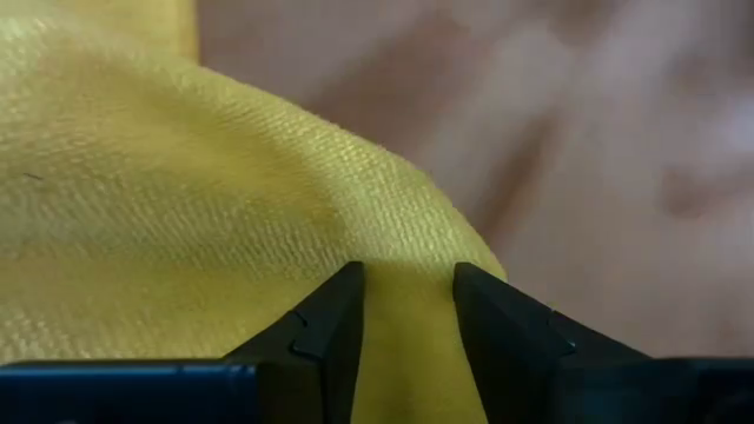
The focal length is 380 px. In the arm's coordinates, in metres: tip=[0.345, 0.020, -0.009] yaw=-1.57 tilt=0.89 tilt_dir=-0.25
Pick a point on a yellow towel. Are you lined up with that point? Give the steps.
Yellow towel: pixel (194, 199)
Where the gripper would land if lowered vertically: (415, 282)
Offset right in the image ≈ -0.062 m
Offset up in the image ≈ 0.017 m
Image right, in the arm's axes = (cos(yaw), sin(yaw)) = (cos(-1.57), sin(-1.57)) = (0.001, -1.000)
Image up, in the arm's axes = (-sin(yaw), cos(yaw)) = (1.000, 0.001)
Move = offset right * image right + offset up * image up = -0.062 * (0.001, -1.000) + 0.017 * (1.000, 0.001) = (0.017, 0.062) m
Target = tip + move = (0.345, 0.020) + (0.017, 0.062) = (0.362, 0.082) m
Distance to move = sqrt(0.017^2 + 0.062^2) = 0.064 m
Lined up (within 0.02 m)? 0.064 >= 0.02, so no
